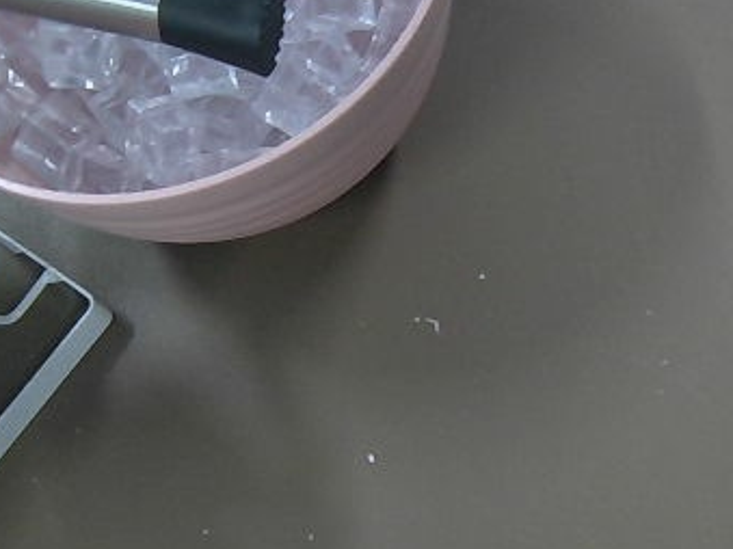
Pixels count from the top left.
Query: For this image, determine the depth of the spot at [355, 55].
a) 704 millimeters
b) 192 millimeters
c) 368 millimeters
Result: c) 368 millimeters
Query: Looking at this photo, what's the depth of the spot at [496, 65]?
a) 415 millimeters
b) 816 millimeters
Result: a) 415 millimeters
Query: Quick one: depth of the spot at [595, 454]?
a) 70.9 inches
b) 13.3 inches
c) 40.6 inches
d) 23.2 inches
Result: b) 13.3 inches
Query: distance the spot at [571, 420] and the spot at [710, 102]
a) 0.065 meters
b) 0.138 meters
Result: b) 0.138 meters
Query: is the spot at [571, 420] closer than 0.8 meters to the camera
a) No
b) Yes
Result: b) Yes
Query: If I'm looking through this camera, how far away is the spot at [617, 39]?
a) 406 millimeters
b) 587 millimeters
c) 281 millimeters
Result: a) 406 millimeters
